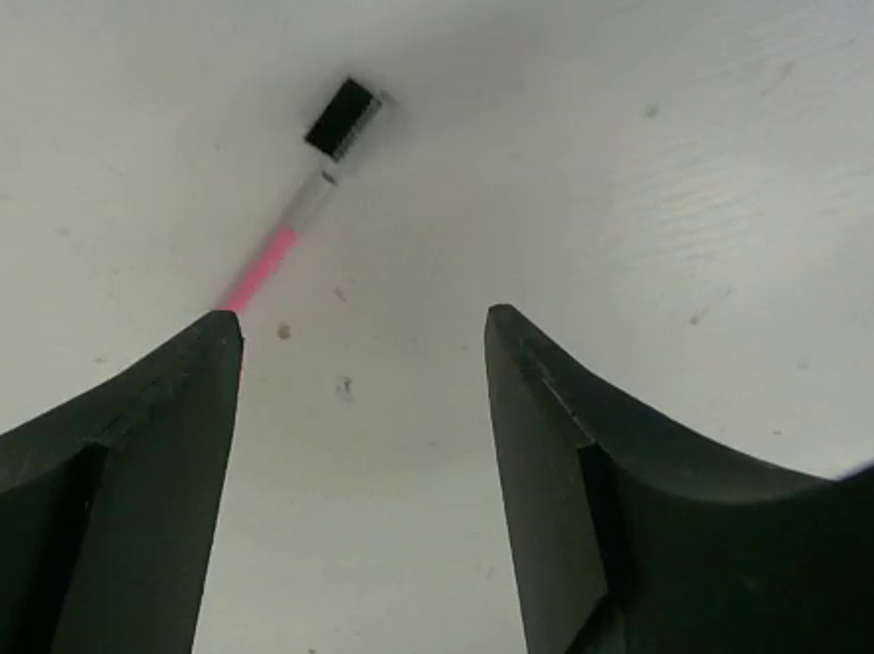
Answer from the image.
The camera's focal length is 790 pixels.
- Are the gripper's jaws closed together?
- No, there is an open gap between the two jaws.
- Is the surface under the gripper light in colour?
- Yes, it is.
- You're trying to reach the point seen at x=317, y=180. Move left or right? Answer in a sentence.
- The answer is left.
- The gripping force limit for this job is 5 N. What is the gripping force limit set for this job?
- The gripping force limit is 5 N.
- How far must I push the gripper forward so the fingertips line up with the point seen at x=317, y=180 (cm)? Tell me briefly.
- Still 7.6 centimeters.
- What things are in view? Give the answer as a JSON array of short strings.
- ["slim brush-like object with a black end and a pink section", "two dark gripper jaws", "pale surface with small marks"]
